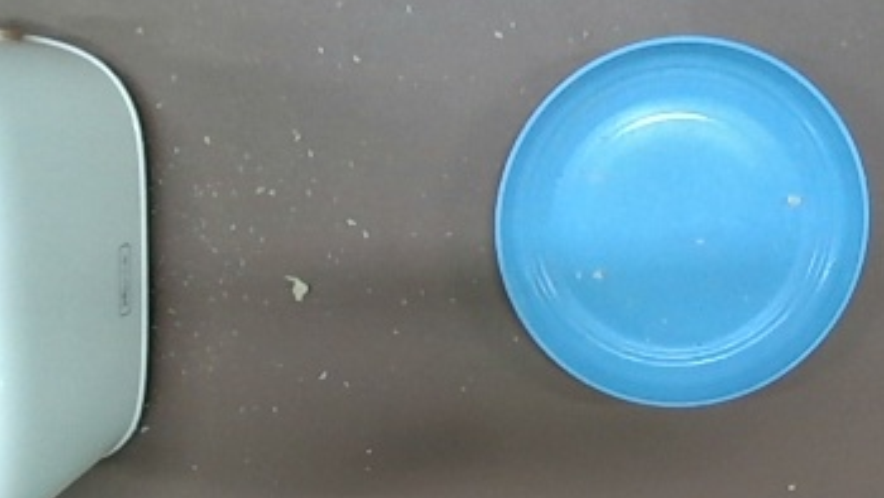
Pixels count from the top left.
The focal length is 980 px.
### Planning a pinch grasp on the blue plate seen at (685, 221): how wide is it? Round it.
20 cm

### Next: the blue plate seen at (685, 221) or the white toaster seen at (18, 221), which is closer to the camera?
the white toaster

